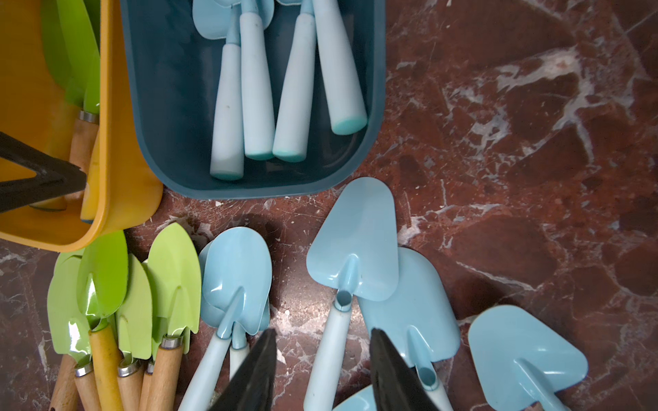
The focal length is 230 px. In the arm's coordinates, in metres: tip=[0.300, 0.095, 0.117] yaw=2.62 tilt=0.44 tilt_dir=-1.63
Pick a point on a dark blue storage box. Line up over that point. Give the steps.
Dark blue storage box: pixel (174, 60)
Going straight down, the gripper lands at: (347, 265)
Error right in the picture ≈ -0.137 m
Error up in the picture ≈ 0.151 m
Picture right, in the arm's axes = (cos(yaw), sin(yaw)) = (cos(2.62), sin(2.62)) = (-0.867, 0.498)
Picture up, in the arm's axes = (-sin(yaw), cos(yaw)) = (-0.498, -0.867)
Move = error right × picture right + error up × picture up = -0.137 × (-0.867, 0.498) + 0.151 × (-0.498, -0.867) = (0.044, -0.199) m
Target = tip + move = (0.300, 0.095) + (0.044, -0.199) = (0.344, -0.104) m
Distance to move = √(0.044² + (-0.199)²) = 0.204 m
Lined up before the move (within 0.02 m)? 0.204 ≥ 0.02, so no
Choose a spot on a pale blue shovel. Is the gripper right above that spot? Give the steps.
Pale blue shovel: pixel (528, 364)
Going straight down, the gripper lands at: (347, 265)
Error right in the picture ≈ 0.141 m
Error up in the picture ≈ -0.070 m
Picture right, in the arm's axes = (cos(yaw), sin(yaw)) = (cos(2.62), sin(2.62)) = (-0.867, 0.498)
Picture up, in the arm's axes = (-sin(yaw), cos(yaw)) = (-0.498, -0.867)
Move = error right × picture right + error up × picture up = 0.141 × (-0.867, 0.498) + (-0.070) × (-0.498, -0.867) = (-0.087, 0.131) m
Target = tip + move = (0.300, 0.095) + (-0.087, 0.131) = (0.213, 0.226) m
Distance to move = √((-0.087)² + 0.131²) = 0.157 m
Lined up (within 0.02 m)? 0.157 ≥ 0.02, so no
